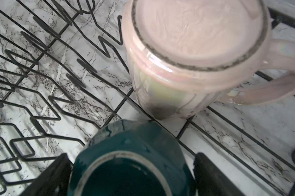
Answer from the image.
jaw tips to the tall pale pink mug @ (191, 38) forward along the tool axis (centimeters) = 1.8
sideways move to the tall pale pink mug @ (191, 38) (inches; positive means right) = 1.2
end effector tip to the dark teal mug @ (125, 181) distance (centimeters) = 2.4
